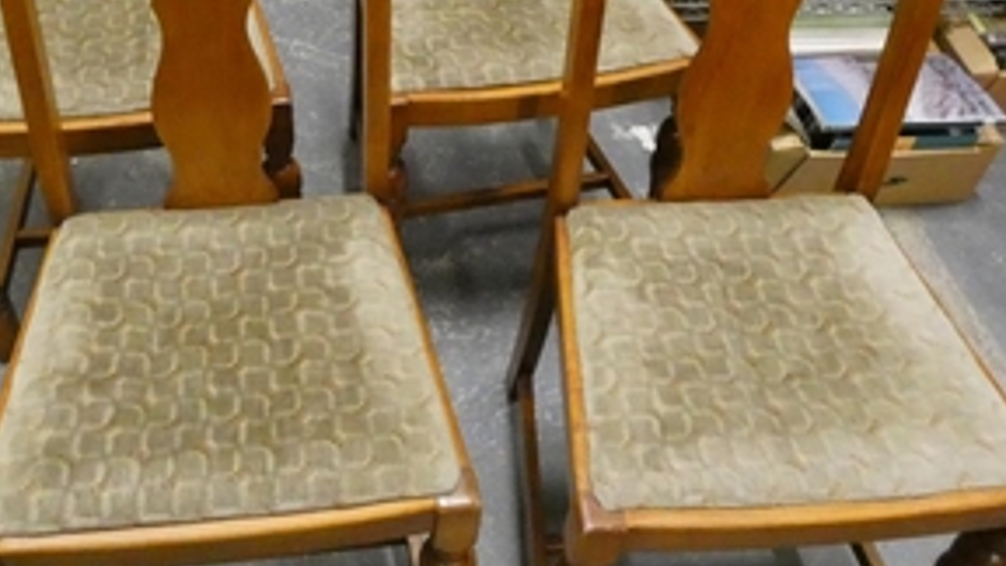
Query: Judging by the image, how wide do you think the upholstered seat cushion at (218,372) is? [metres]
Result: around 0.40 meters
Query: Which one is farther, camera-wise: the cardboard box at (902,169) or the wooden dining chair at (204,295)?
Result: the cardboard box
Query: Next, the distance between the wooden dining chair at (204,295) and the cardboard box at (902,169). [metres]
Result: around 1.20 meters
Query: At what distance from the camera does the upholstered seat cushion at (218,372) appear? [metres]
Result: around 1.15 meters
